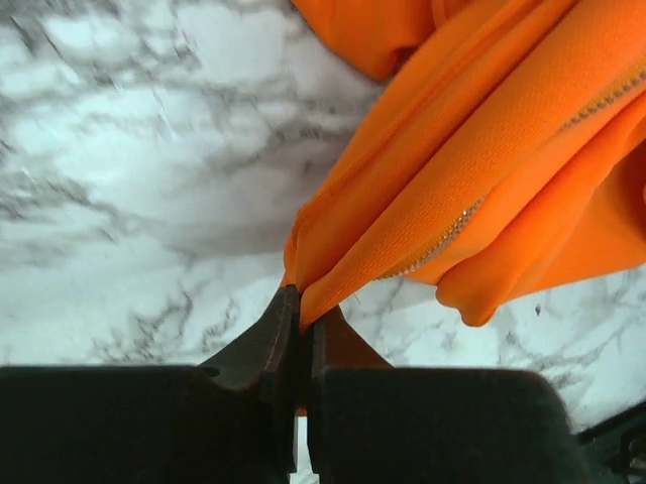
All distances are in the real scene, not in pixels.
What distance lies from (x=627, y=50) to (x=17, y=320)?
0.263 m

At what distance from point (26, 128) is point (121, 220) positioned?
0.194 ft

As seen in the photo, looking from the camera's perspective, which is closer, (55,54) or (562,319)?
(55,54)

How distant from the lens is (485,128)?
0.090 m

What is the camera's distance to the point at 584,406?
1.190 feet

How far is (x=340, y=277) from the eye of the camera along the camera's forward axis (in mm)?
105

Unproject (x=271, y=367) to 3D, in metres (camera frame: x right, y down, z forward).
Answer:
(-0.011, 0.023, 0.075)

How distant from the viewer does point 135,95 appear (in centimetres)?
20.0

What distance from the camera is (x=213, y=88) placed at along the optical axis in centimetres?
21.1

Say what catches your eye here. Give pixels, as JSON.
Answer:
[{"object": "zipper teeth", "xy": [447, 238]}]

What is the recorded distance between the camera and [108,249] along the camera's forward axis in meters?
0.209

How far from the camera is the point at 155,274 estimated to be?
0.718 ft

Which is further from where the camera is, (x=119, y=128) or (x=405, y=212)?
(x=119, y=128)

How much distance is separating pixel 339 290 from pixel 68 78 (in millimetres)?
179

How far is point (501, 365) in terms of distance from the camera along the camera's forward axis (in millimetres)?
318

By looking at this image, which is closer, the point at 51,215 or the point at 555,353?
the point at 51,215

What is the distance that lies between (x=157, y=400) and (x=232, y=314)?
8.29 inches

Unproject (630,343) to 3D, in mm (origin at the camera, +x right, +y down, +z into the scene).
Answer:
(286, 91, 368)
